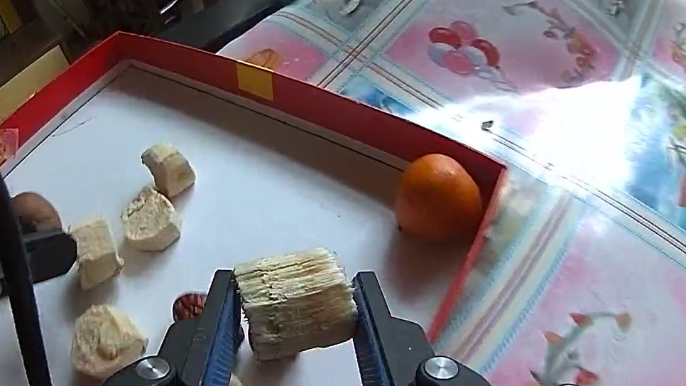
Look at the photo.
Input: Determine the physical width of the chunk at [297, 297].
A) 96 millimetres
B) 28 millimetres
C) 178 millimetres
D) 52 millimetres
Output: B) 28 millimetres
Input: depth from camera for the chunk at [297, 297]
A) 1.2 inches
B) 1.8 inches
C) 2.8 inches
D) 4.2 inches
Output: D) 4.2 inches
